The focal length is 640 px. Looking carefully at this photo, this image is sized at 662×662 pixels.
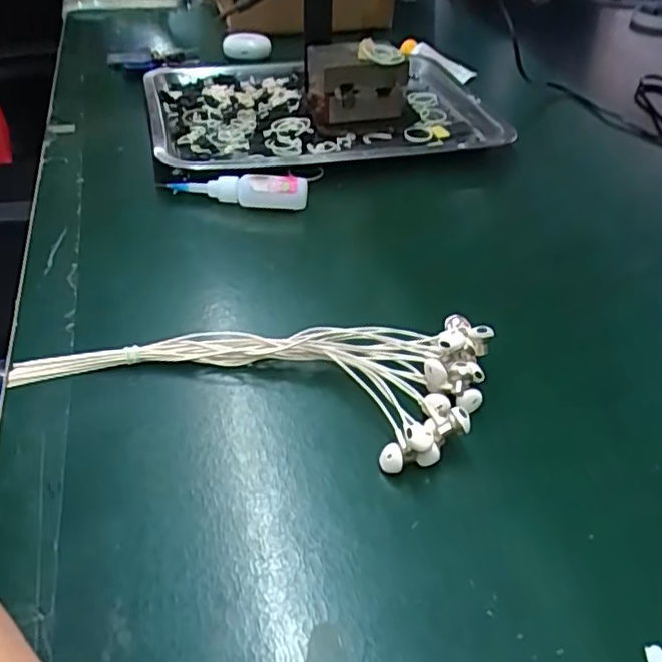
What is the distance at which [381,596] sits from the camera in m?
0.294

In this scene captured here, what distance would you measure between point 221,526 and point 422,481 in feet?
0.360

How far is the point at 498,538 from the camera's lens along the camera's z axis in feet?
1.055

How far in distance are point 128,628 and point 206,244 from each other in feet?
1.143

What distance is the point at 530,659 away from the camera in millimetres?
278

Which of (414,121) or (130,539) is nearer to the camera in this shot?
(130,539)

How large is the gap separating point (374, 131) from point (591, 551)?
47.5 centimetres

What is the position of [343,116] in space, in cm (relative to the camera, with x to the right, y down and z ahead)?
(1.2, -21.3, 63.8)

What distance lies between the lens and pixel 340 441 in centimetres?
36.1

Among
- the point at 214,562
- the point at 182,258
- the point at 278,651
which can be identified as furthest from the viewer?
the point at 182,258

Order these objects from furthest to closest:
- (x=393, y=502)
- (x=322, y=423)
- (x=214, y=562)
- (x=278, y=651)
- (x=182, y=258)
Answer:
(x=182, y=258) > (x=322, y=423) > (x=393, y=502) > (x=214, y=562) > (x=278, y=651)

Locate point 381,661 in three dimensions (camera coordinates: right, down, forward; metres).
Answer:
(0.022, 0.140, 0.273)

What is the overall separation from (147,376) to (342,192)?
27.7cm

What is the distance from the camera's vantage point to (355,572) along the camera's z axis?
303 mm

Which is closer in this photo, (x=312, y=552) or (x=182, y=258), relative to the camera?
(x=312, y=552)

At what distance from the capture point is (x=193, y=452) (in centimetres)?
35.2

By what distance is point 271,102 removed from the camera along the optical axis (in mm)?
707

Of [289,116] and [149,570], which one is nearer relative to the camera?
[149,570]

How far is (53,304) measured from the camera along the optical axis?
0.438m

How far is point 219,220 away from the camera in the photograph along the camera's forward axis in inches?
21.72

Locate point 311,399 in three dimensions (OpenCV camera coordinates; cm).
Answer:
(-1.2, 4.2, 39.1)

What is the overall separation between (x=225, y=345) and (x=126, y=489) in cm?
10.6

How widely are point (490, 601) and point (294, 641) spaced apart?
0.301 ft
